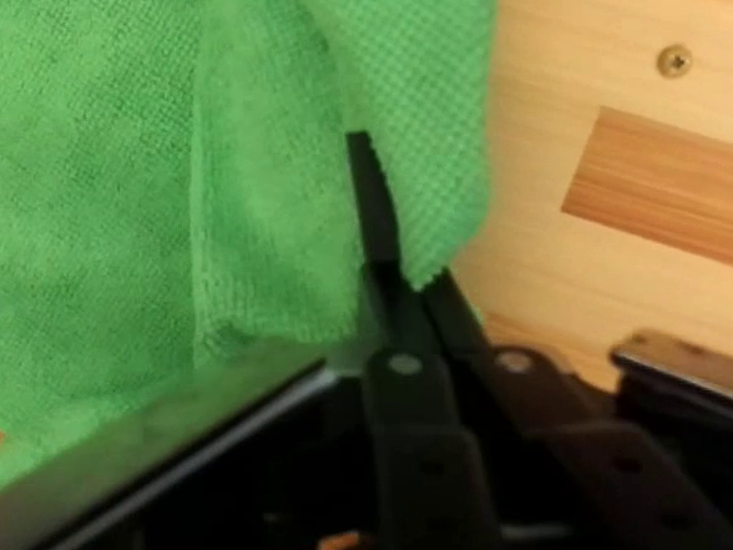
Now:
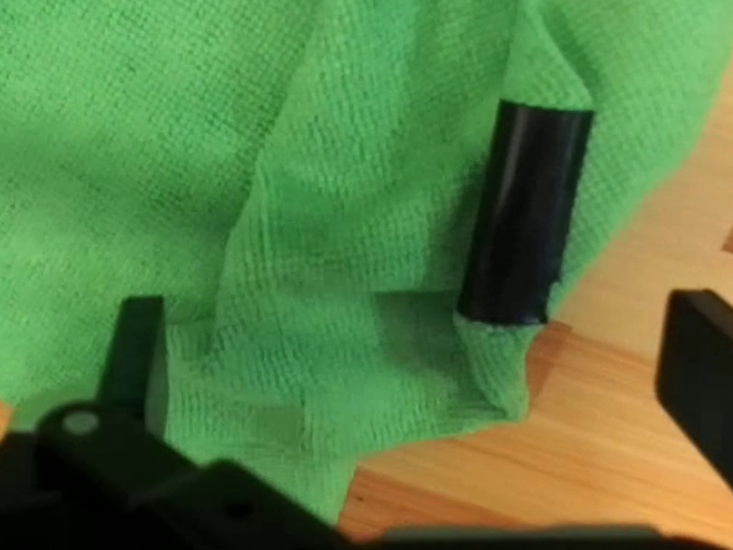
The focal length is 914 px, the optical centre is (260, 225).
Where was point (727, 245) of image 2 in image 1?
[565, 206]
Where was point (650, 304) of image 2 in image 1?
[505, 265]
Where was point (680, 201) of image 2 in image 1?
[520, 165]
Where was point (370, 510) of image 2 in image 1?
hidden
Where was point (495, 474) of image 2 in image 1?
hidden
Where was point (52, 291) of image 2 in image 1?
out of view
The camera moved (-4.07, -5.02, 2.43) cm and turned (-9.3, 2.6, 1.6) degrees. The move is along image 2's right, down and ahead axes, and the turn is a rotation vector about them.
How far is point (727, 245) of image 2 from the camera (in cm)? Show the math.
Same point in image 1: (565, 206)
Lens distortion: small
With the camera's turn undone = (565, 206) rotated by (9.3, -2.6, -1.6) degrees = (522, 49)
Parallax in x = 522 - 727 = -205 px
Pixels from centre = 522 - 260 = 262 px
Depth = (focal length × move right - pixels from centre × move ahead) / parallax = (914 × (-4.07) - 262 × 2.43) / (-205) = (-3719.98 - 636.66) / (-205) = -4356.64 / (-205) = 21.3 cm
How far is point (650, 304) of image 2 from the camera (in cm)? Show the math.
Same point in image 1: (505, 265)
Lens distortion: small
With the camera's turn undone = (505, 265) rotated by (9.3, -2.6, -1.6) degrees = (461, 110)
Parallax in y = 110 - 304 = -194 px
Pixels from centre = 110 - 225 = -115 px
Depth = (focal length × move down - pixels from centre × move ahead) / parallax = (914 × (-5.02) - (-115) × 2.43) / (-194) = (-4588.28 - (-279.45)) / (-194) = -4308.83 / (-194) = 22.2 cm
